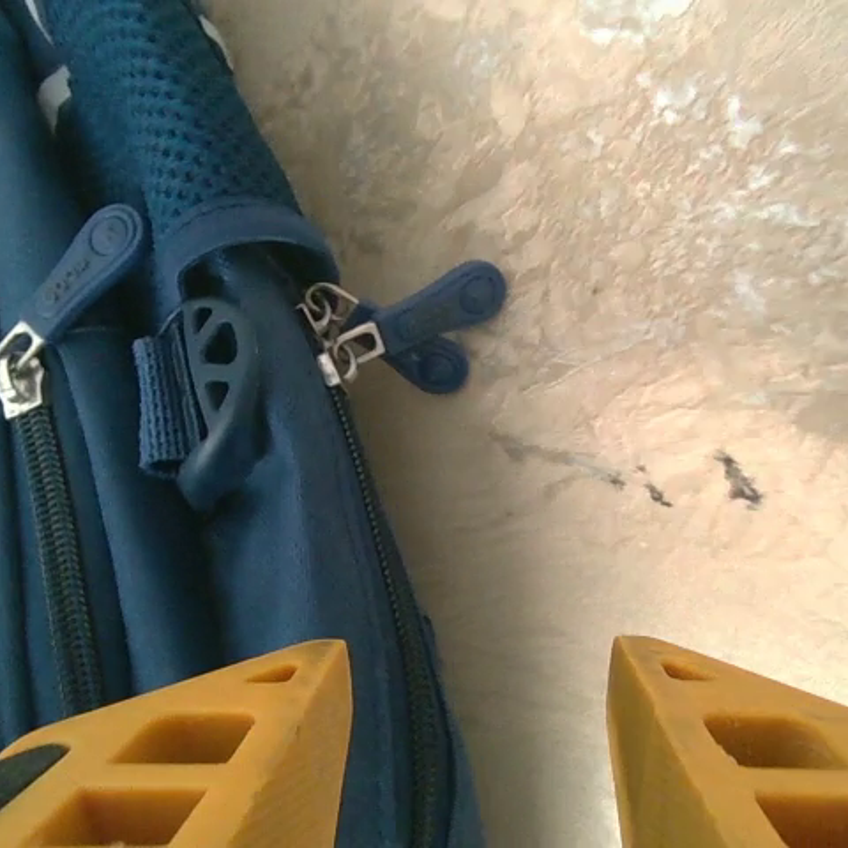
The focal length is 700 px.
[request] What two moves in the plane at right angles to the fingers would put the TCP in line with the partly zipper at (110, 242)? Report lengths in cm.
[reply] 7.2 centimetres left and 4.3 centimetres up.
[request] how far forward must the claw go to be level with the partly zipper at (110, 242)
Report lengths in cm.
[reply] 6.4 centimetres more.
